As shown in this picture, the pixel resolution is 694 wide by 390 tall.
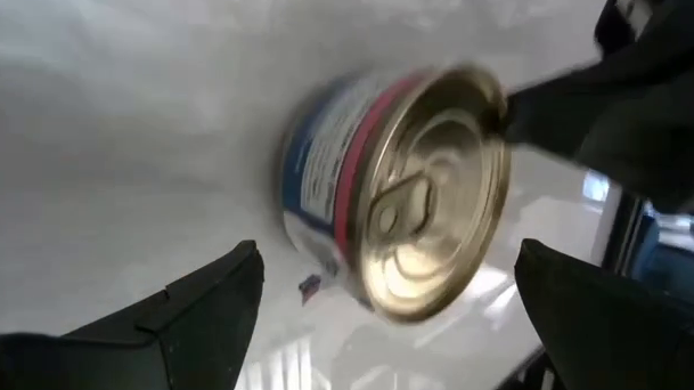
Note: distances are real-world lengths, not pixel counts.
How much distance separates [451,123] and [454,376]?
0.247 m

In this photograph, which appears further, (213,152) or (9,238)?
(213,152)

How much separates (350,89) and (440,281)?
0.279 feet

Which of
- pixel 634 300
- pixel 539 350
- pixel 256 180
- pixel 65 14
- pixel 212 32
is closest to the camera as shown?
pixel 634 300

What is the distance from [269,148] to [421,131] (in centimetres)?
5.6

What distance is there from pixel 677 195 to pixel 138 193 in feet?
0.598

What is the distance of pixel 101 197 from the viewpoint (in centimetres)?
10.6

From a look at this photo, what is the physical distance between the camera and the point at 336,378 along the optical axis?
20.3 cm

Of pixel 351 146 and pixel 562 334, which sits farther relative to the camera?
pixel 351 146

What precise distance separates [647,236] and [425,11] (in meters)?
0.527

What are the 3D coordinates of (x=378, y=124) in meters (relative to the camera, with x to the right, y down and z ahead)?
(0.010, -0.022, 0.114)

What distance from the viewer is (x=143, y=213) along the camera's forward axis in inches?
4.53

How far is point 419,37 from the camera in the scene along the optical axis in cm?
17.4

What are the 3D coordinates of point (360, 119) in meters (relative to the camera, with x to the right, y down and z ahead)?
(0.004, -0.024, 0.119)

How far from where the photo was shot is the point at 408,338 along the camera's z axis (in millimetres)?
242

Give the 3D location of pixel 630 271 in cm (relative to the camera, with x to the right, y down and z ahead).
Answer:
(40.4, 11.0, 51.0)

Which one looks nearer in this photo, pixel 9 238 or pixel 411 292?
pixel 9 238

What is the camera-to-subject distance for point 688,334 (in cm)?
5.5

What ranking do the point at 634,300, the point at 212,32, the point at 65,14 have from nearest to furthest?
the point at 634,300, the point at 65,14, the point at 212,32

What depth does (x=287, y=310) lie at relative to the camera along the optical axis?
6.53 inches

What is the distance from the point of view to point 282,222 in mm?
151

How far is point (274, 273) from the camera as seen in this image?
0.510ft
